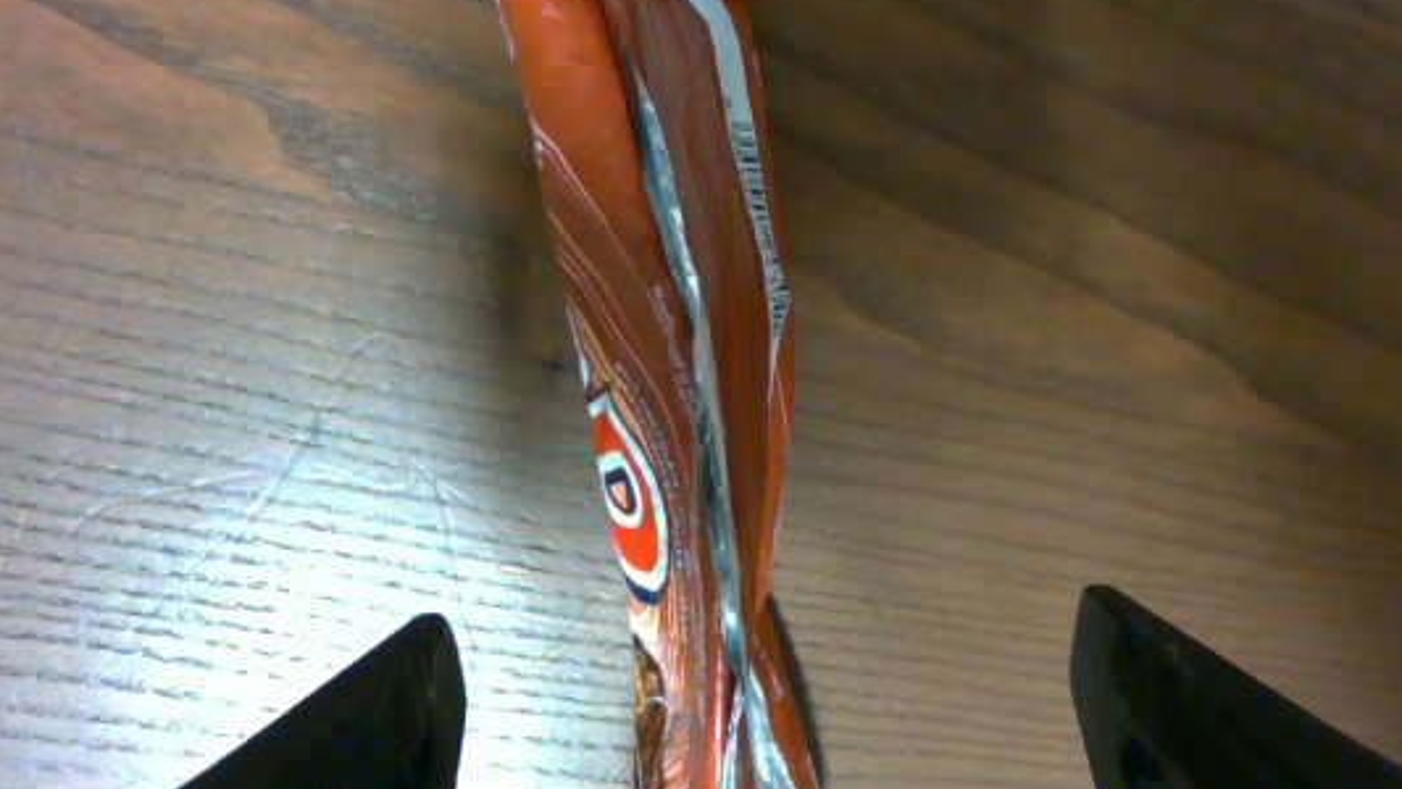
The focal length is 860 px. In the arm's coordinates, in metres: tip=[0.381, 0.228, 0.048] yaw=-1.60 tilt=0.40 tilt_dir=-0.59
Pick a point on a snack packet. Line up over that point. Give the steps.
Snack packet: at (674, 290)
Where the gripper would land: (674, 536)
Offset right in the image ≈ -0.005 m
Offset up in the image ≈ 0.044 m
Image right, in the arm's axes = (cos(yaw), sin(yaw)) = (cos(-1.60), sin(-1.60)) = (-0.029, -1.000)
Image up, in the arm's axes = (-sin(yaw), cos(yaw)) = (1.000, -0.029)
Move = offset right * image right + offset up * image up = -0.005 * (-0.029, -1.000) + 0.044 * (1.000, -0.029) = (0.044, 0.004) m
Goal = tip + move = (0.381, 0.228) + (0.044, 0.004) = (0.425, 0.232) m
Distance to move = sqrt(0.044^2 + 0.004^2) = 0.044 m
Lined up before moving (within 0.02 m)? 0.044 >= 0.02, so no
